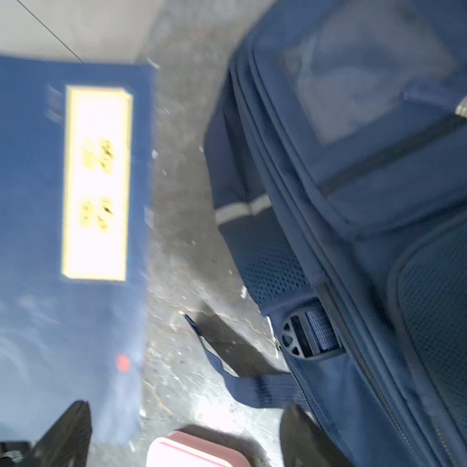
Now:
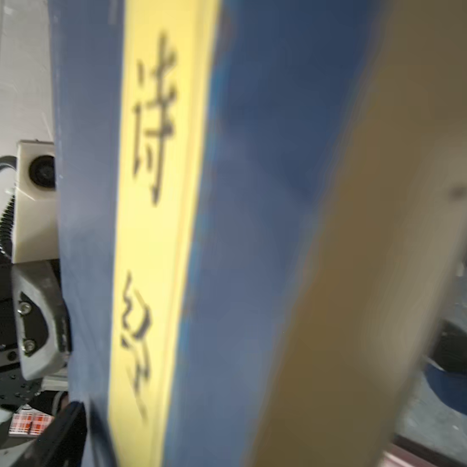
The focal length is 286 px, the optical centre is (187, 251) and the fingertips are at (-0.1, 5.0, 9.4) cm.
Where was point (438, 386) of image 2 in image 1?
[231, 386]
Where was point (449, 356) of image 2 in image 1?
[237, 361]
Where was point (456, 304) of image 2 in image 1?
[241, 319]
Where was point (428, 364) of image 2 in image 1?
[224, 370]
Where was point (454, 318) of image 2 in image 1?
[240, 330]
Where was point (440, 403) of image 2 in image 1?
[232, 398]
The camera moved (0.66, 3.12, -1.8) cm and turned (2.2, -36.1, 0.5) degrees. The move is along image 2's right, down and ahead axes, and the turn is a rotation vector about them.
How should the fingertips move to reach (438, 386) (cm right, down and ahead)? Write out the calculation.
Match in image 1: (231, 386)
Lens distortion: small
Corrected for the turn = (231, 386) rotated by (-2.2, 36.1, -0.5) degrees = (478, 456)
Parallax in y = 456 - 386 = 70 px
Pixels from centre = 456 - 251 = 205 px
Depth = (focal length * move down - pixels from centre * move ahead) / parallax = (286 * 3.12 - 205 * (-1.8)) / 70 = (892.32 - (-369)) / 70 = 1261.32 / 70 = 18.0 cm
Right of the camera ≈ 15.9 cm
Down from the camera ≈ 8.0 cm
Offset = (right, down, depth) - fingertips = (15.9, 8.0, 18.0) - (-0.1, 5.0, 9.4) = (16.0, 3.0, 8.6) cm
Between the fingers? no
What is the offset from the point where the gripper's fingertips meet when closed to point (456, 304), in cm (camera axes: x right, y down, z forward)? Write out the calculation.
Match in image 1: (241, 319)
Lens distortion: small
Corrected for the turn = (241, 319) rotated by (-2.2, 36.1, -0.5) degrees = (495, 362)
Parallax in y = 362 - 304 = 58 px
Pixels from centre = 362 - 251 = 111 px
Depth = (focal length * move down - pixels from centre * move ahead) / parallax = (286 * 3.12 - 111 * (-1.8)) / 58 = (892.32 - (-199.8)) / 58 = 1092.12 / 58 = 18.8 cm
Right of the camera ≈ 17.8 cm
Down from the camera ≈ 3.3 cm
Offset = (right, down, depth) - fingertips = (17.8, 3.3, 18.8) - (-0.1, 5.0, 9.4) = (17.9, -1.7, 9.4) cm
Between the fingers? no
